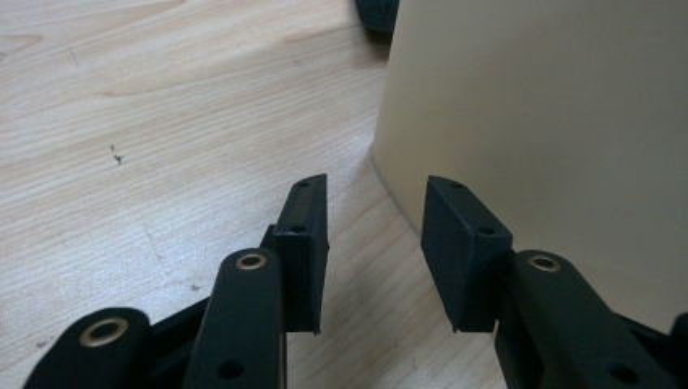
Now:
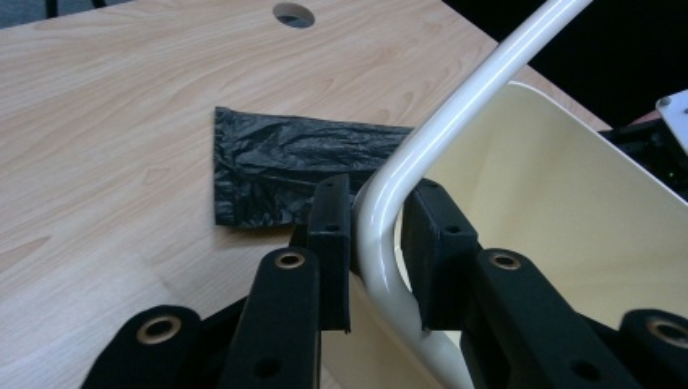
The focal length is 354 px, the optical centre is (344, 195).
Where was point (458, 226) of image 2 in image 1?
on the gripper
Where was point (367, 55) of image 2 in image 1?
out of view
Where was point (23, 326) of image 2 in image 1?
[150, 67]
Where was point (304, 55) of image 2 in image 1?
out of view
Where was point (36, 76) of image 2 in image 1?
out of view
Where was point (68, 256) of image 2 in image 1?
[200, 19]
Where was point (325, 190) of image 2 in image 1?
on the gripper
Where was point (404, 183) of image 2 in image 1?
moved
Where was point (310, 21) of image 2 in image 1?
out of view
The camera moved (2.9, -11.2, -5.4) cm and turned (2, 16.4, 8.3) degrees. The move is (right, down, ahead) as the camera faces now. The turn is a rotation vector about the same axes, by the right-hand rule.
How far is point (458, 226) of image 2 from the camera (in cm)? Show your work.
Same point in image 1: it moves with the camera, so can't triangulate
Estimated depth ≈ 7.9 cm
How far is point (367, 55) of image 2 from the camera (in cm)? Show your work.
Same point in image 1: out of view, so can't triangulate
Estimated depth ≈ 41.1 cm
